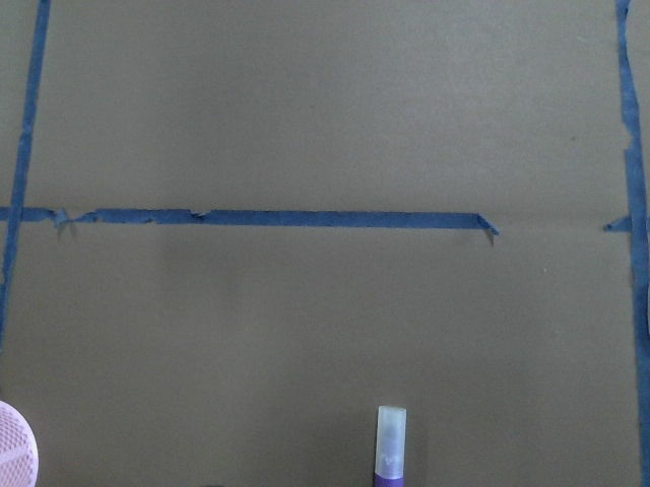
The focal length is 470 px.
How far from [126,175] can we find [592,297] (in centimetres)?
30.3

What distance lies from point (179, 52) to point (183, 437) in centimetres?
25.6

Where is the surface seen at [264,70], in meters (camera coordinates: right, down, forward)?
(-0.042, -0.116, 0.318)

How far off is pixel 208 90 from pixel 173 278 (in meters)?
0.129

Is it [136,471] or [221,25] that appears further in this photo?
[221,25]

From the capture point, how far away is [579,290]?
0.894ft

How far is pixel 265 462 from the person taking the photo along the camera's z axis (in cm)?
27.9

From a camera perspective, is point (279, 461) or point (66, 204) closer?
point (279, 461)

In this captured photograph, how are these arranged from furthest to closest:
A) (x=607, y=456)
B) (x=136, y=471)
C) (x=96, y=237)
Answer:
1. (x=96, y=237)
2. (x=136, y=471)
3. (x=607, y=456)

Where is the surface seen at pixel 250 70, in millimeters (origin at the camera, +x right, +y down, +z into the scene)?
(-52, -117, 319)

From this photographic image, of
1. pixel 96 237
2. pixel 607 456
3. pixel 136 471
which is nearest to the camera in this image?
pixel 607 456

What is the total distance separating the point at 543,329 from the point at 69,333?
0.295 m

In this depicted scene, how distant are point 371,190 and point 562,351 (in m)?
0.146

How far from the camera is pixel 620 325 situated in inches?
10.52

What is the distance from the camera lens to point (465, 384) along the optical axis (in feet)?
0.894

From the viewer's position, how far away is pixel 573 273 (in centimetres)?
27.4

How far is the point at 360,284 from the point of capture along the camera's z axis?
288 mm

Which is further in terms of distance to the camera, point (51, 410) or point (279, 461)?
point (51, 410)

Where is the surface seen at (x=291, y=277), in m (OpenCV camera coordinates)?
(-0.021, 0.022, 0.294)

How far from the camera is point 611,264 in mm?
272

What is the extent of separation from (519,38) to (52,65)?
1.063 ft

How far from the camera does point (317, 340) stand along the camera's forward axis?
0.939 ft

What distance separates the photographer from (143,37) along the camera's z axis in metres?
0.333
